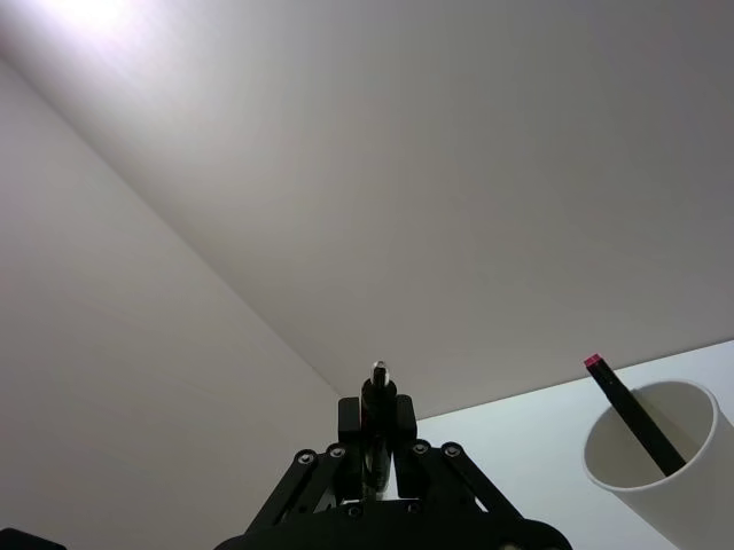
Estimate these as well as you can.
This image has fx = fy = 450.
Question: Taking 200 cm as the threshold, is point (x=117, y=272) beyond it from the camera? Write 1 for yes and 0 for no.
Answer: 0

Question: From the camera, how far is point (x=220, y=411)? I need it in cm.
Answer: 89.3 cm

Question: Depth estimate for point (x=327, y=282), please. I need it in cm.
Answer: 80.2 cm

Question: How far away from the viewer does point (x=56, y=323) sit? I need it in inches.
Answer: 31.6 in

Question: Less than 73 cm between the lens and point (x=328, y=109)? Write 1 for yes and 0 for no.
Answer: 1

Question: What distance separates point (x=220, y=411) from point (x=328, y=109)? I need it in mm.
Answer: 631 mm

